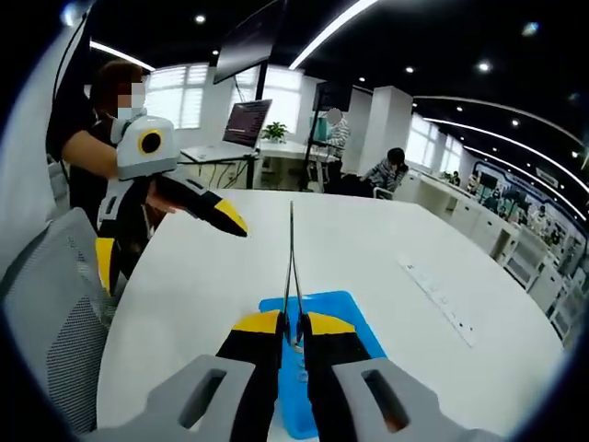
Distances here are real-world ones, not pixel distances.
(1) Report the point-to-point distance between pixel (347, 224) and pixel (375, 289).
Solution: My estimate is 10.6 inches.
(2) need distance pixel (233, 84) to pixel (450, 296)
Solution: The distance is about 189.8 inches.
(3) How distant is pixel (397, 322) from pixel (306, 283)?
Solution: It comes to 6.8 inches.
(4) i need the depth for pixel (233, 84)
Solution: Somewhere near 132.3 inches.
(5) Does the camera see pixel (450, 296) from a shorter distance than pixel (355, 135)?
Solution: yes
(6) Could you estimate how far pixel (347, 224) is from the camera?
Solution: Somewhere near 22.4 inches.
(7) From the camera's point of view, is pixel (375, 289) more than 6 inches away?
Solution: yes
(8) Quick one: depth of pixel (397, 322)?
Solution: Maybe 10.2 inches.
